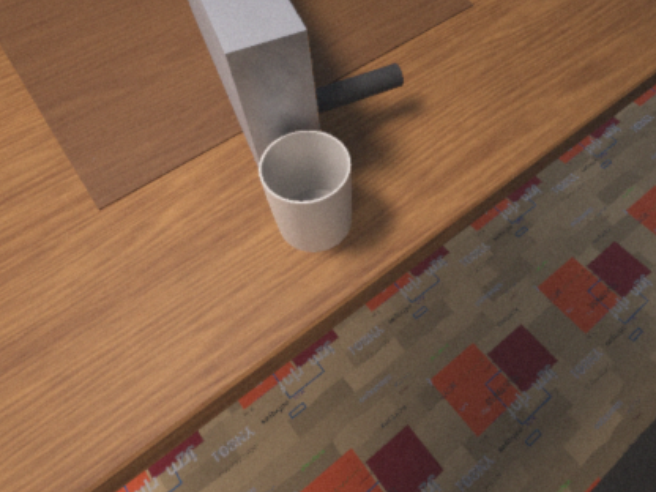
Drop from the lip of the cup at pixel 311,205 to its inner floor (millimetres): 53
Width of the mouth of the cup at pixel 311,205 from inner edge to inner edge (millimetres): 46
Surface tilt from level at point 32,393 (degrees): 0
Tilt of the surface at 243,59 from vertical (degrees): 0
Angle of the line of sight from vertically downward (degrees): 29
